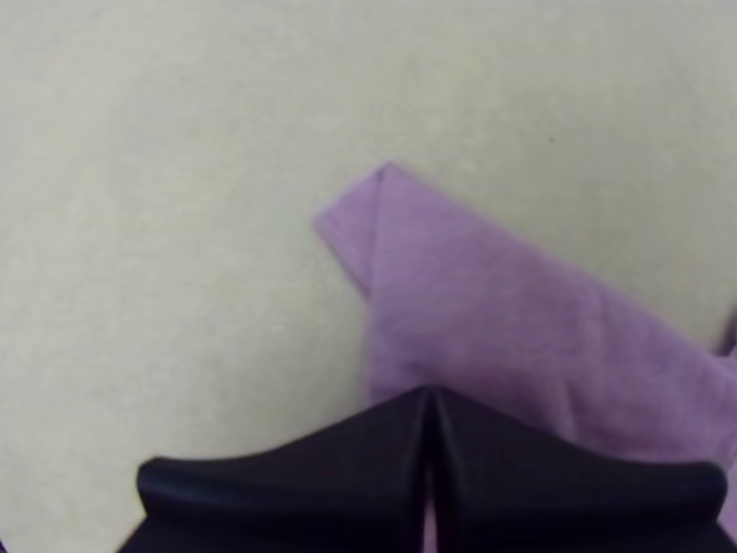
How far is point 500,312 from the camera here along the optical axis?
4.78 inches

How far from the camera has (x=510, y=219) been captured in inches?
5.33

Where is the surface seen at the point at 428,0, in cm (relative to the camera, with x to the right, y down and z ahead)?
(2.1, -11.7, 15.4)

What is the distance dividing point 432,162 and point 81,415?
0.496 ft

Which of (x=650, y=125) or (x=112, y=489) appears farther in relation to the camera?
(x=650, y=125)

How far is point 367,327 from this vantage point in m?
0.13

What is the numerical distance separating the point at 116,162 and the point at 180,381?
84mm

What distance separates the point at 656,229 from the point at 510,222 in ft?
0.20

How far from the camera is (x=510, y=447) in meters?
0.06

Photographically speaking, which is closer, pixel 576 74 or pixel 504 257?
pixel 504 257

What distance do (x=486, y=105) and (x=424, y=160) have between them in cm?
3.4

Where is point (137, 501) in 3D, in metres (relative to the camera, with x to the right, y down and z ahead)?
(-0.081, 0.074, 0.117)

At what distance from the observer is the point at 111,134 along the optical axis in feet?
0.46

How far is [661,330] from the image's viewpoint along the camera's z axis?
0.11 meters

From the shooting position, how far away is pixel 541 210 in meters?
0.14

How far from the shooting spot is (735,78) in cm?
15.5

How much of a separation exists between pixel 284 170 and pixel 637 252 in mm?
128

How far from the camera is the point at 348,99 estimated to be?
143 mm

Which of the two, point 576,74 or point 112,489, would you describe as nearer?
point 112,489

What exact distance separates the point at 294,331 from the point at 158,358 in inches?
1.86

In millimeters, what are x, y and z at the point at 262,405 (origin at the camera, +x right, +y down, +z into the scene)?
(-33, 38, 124)
